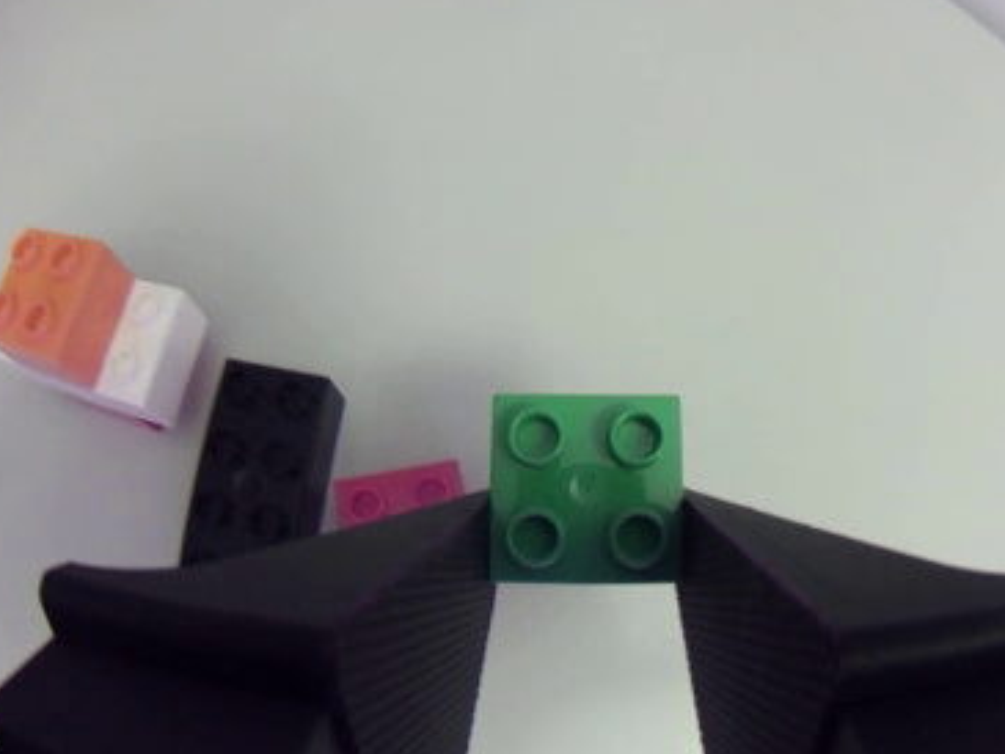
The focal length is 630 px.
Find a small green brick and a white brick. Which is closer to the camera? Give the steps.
Small green brick: at (585, 482), depth ≈ 9.9 cm
White brick: at (152, 348), depth ≈ 12.3 cm
Comparison: 9.9 < 12.3
Closer to the camera: small green brick
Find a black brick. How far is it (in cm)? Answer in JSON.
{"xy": [268, 452], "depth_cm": 13.6}
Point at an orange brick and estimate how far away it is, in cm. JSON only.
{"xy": [64, 298], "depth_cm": 10.4}
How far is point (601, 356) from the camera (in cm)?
18.2
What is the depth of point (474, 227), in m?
0.192
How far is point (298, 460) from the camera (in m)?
0.137
